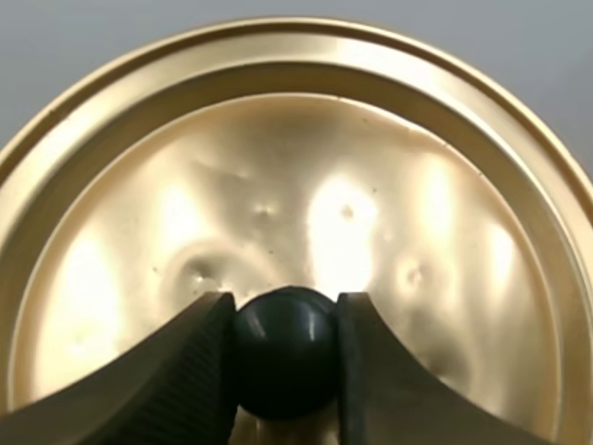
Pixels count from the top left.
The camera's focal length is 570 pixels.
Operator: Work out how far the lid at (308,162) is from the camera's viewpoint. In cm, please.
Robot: Around 15.3 cm
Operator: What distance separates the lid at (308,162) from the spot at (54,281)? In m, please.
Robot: Around 0.073 m
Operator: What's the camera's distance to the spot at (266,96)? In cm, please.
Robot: Around 15.6 cm
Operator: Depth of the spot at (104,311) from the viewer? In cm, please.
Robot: Around 15.1 cm
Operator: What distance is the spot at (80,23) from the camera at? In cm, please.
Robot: Around 33.5 cm
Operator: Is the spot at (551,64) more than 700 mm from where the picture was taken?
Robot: No
